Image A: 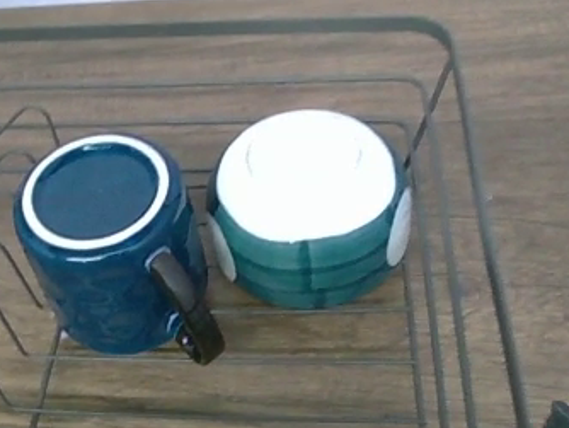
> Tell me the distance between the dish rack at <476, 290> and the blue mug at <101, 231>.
Estimated: 0.218 m.
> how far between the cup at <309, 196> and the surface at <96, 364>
~0.154 m
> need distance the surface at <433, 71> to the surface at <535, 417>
Looks like 0.265 m.
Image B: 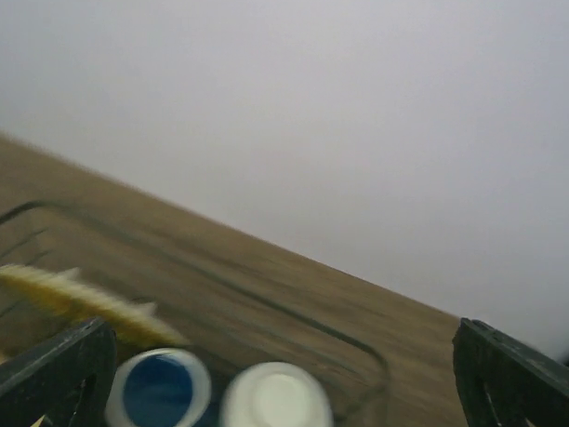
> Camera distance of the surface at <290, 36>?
Estimated at 0.395 m.
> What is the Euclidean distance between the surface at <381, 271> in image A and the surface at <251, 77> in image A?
About 0.221 m, straight-line.
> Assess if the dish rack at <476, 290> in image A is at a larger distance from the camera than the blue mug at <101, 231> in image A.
yep
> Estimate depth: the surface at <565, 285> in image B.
The camera is 0.469 m from the surface at <565, 285> in image B.
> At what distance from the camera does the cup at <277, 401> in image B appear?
About 0.308 m.
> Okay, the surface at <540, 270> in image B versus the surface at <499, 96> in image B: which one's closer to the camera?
The surface at <499, 96> in image B is nearer.
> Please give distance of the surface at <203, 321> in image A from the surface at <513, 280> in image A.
That's roughly 0.190 m.
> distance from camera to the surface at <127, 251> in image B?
About 0.504 m.
